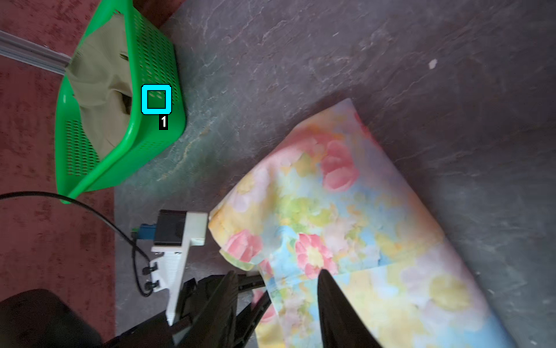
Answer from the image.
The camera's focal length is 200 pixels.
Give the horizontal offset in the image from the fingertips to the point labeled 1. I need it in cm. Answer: 17.1 to the left
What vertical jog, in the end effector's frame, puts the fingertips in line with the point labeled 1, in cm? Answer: 4.3 up
